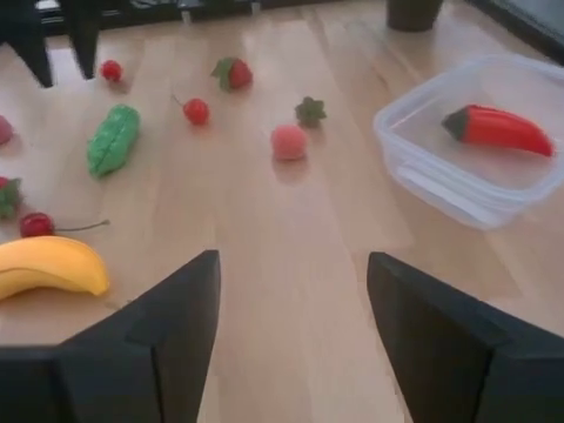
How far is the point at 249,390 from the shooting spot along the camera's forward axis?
0.204 meters

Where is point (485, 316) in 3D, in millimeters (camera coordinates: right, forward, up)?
(36, 70, -19)

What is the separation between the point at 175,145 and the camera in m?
0.364

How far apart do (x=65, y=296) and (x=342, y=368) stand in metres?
0.187

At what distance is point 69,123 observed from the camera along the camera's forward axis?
0.401 m

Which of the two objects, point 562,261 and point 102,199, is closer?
point 562,261

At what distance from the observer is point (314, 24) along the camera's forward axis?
55.0 cm

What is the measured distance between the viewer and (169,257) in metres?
0.269

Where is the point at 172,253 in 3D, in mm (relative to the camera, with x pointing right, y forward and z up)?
(-80, 272, -30)

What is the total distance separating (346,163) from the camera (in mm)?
333

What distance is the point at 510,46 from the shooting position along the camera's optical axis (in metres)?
0.472

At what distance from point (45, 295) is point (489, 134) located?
363mm

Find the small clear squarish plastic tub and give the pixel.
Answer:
(498, 134)

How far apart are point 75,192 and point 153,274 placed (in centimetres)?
12.7

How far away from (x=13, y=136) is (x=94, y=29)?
184 millimetres

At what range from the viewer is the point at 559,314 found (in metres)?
0.230

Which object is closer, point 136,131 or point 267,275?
point 267,275

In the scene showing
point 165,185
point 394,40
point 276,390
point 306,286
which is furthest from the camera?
point 394,40
